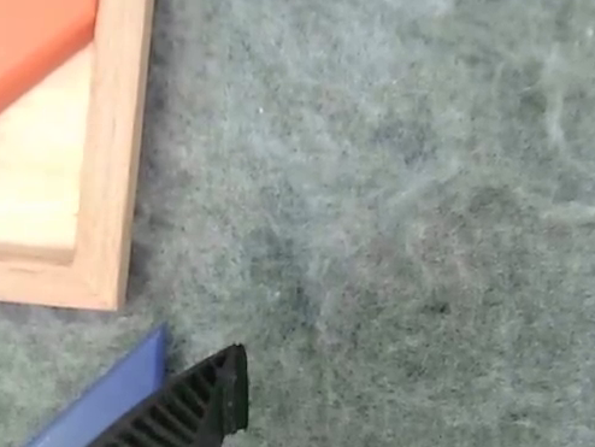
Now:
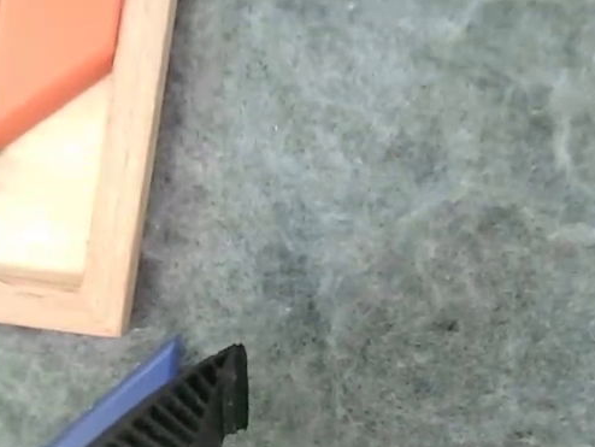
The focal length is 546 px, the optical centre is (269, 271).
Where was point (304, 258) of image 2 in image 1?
[291, 242]
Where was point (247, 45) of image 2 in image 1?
[229, 25]
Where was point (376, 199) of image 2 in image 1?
[364, 181]
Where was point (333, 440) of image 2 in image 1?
[324, 425]
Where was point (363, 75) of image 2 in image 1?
[348, 54]
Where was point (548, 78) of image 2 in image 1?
[540, 53]
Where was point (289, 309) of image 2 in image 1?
[278, 294]
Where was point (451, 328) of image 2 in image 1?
[442, 310]
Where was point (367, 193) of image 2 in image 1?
[356, 175]
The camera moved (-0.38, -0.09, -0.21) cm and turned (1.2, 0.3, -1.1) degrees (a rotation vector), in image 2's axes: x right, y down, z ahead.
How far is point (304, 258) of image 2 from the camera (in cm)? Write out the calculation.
In image 1: (291, 242)
Lens distortion: small
With the camera's turn undone = (291, 242) rotated by (-1.2, -0.3, 1.1) degrees = (289, 254)
Parallax in x = 289 - 304 = -15 px
Pixels from centre = 289 - 269 = 20 px
Depth = (focal length × move right - pixels from centre × move ahead) / parallax = (546 × (-0.38) - 20 × (-0.21)) / (-15) = (-207.48 - (-4.2)) / (-15) = -203.28 / (-15) = 13.6 cm
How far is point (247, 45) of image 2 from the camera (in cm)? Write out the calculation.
In image 1: (229, 25)
Lens distortion: small
With the camera's turn undone = (229, 25) rotated by (-1.2, -0.3, 1.1) degrees = (231, 38)
Parallax in x = 231 - 247 = -16 px
Pixels from centre = 231 - 269 = -38 px
Depth = (focal length × move right - pixels from centre × move ahead) / parallax = (546 × (-0.38) - (-38) × (-0.21)) / (-16) = (-207.48 - 7.98) / (-16) = -215.46 / (-16) = 13.5 cm
